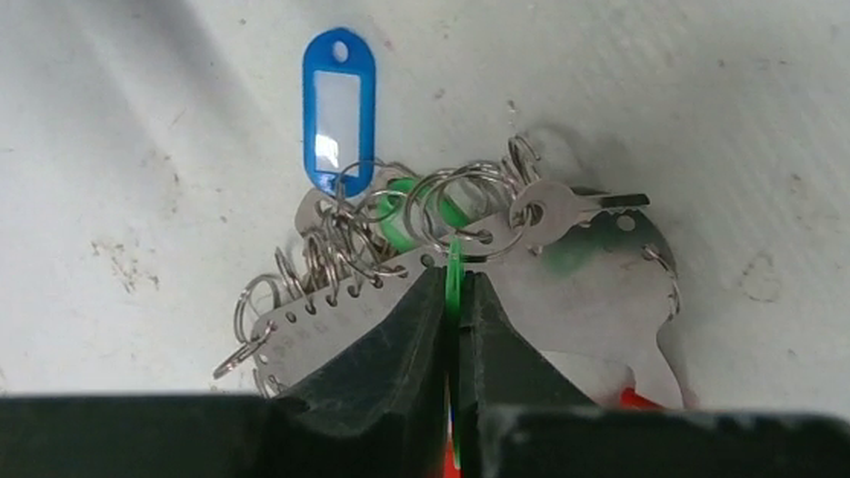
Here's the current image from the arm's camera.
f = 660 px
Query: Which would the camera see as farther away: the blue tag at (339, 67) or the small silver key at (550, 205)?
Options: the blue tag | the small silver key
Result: the blue tag
